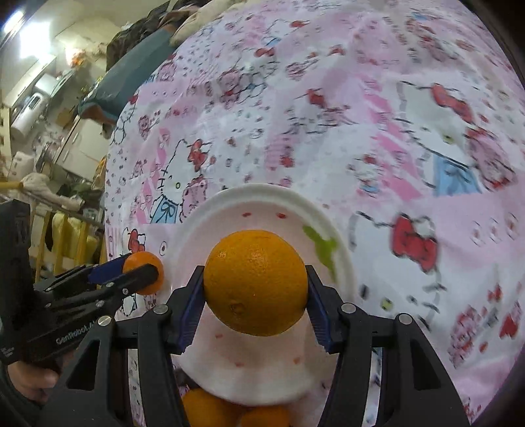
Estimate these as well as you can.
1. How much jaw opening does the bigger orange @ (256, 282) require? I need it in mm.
About 51 mm, judging by the image.
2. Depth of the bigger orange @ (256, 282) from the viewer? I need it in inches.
The bigger orange @ (256, 282) sits about 3.4 in away.
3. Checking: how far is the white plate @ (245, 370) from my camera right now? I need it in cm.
Estimated at 14.6 cm.
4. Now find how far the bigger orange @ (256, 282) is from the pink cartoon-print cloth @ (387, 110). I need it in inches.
They're about 7.9 in apart.
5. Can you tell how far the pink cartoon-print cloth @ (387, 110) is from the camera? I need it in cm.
Depth: 14.9 cm.
